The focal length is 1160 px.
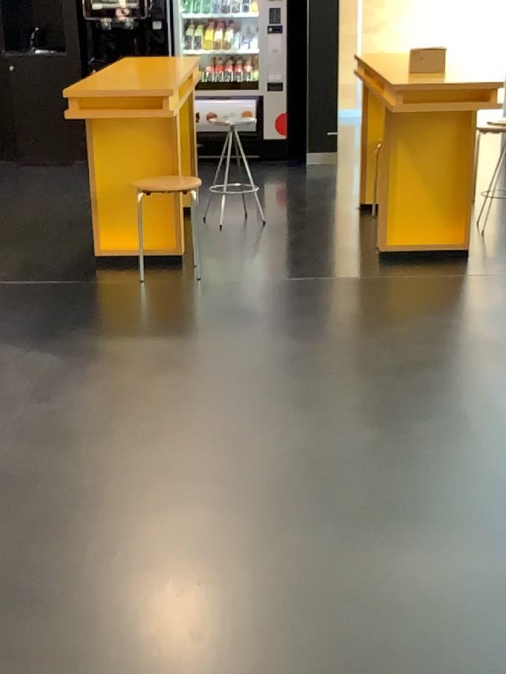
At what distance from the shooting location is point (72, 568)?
2825 millimetres

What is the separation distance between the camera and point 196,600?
2.67 m

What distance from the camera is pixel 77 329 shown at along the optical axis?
486cm

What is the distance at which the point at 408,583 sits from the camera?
8.96 ft

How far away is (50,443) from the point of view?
11.9 feet

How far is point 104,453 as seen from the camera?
3548 millimetres

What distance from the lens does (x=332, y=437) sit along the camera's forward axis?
3.66 metres

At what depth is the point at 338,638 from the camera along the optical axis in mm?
2494

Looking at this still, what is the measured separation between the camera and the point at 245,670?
2373 millimetres
